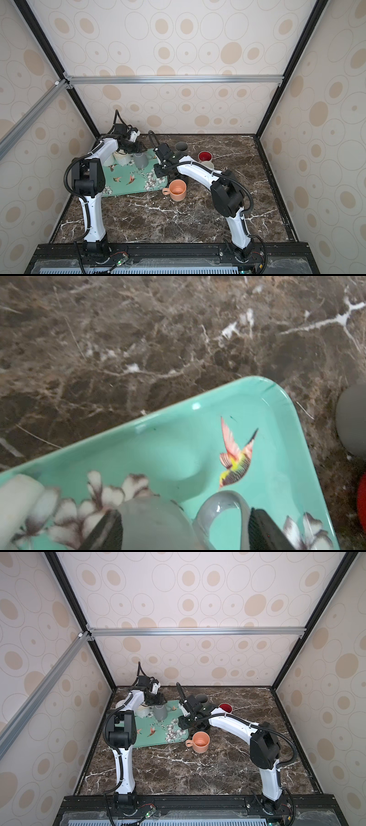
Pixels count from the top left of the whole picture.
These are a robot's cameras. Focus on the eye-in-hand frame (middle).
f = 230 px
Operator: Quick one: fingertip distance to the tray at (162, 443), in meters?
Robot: 0.083
